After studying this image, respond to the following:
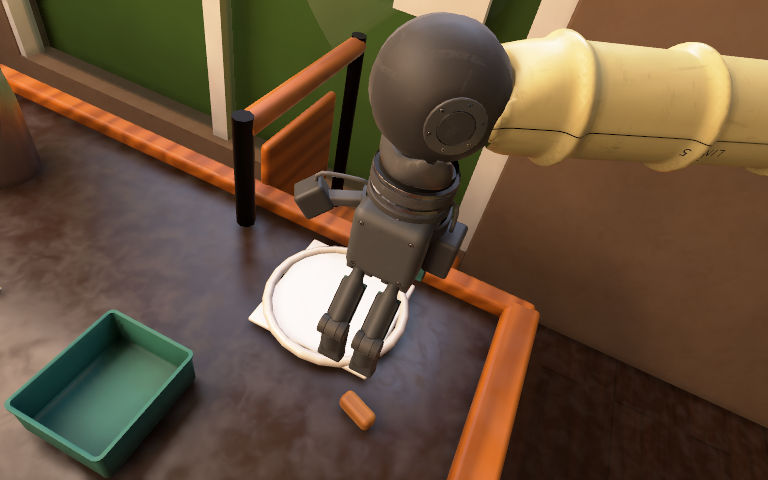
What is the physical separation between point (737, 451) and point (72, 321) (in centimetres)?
193.1

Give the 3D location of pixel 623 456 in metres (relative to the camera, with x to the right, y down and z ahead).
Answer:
(0.747, 0.676, 1.481)

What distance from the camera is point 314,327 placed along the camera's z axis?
2.361ft

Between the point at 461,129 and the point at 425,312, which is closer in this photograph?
the point at 461,129

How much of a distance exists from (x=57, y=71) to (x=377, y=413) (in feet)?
7.19

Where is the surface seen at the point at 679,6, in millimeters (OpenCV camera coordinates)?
(644, -509, 1034)

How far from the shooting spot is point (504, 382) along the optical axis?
689 mm

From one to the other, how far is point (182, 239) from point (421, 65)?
673mm

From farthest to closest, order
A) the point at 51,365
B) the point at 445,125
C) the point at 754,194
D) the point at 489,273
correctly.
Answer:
1. the point at 489,273
2. the point at 754,194
3. the point at 51,365
4. the point at 445,125

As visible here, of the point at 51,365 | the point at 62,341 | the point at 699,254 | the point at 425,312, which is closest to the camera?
the point at 51,365

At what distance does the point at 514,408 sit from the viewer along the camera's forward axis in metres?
0.66

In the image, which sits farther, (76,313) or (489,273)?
(489,273)

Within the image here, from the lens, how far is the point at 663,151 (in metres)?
0.31

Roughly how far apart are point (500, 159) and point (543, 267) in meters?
0.42

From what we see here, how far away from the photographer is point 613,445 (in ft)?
4.92

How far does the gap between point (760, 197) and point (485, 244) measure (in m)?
0.76

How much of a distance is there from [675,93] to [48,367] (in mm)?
676

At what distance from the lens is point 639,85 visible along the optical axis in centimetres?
27.8

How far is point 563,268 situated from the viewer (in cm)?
158.4

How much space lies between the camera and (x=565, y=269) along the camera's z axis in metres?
1.58

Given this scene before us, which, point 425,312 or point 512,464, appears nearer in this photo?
point 425,312

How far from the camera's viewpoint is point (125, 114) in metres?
2.02

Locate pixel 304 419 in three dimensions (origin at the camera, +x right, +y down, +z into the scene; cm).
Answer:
(-10.6, 24.0, 63.4)
